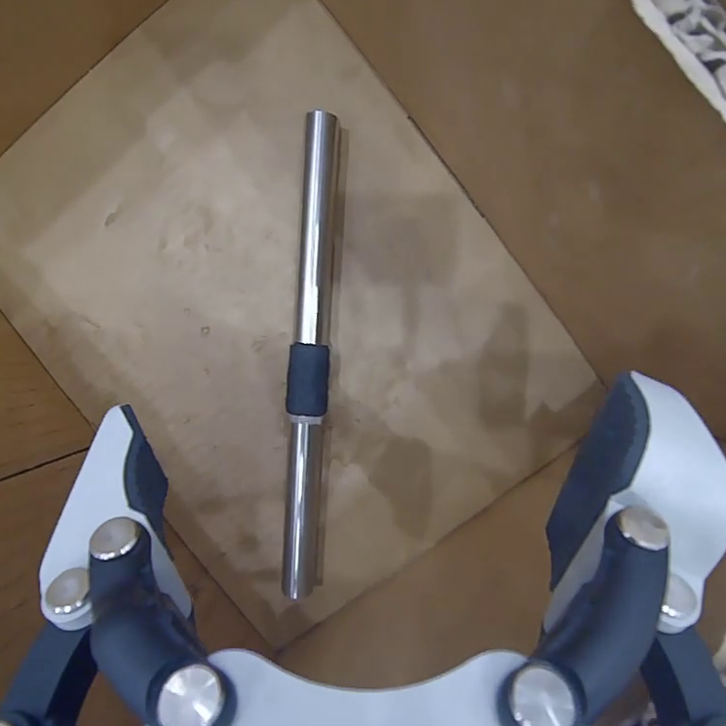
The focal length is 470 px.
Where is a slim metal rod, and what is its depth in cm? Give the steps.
Position in the image: (312, 266)
Edges: (297, 601), (324, 111)
Apparent size = √((324 - 297)² + (601 - 111)²) = 491 px
True size ≈ 23.8 cm
Distance from the camera = focal length × true size / apparent size = 470 × 23.8 / 491 = 22.8 cm
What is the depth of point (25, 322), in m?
0.245
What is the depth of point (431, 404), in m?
0.240
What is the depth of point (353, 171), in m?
0.236
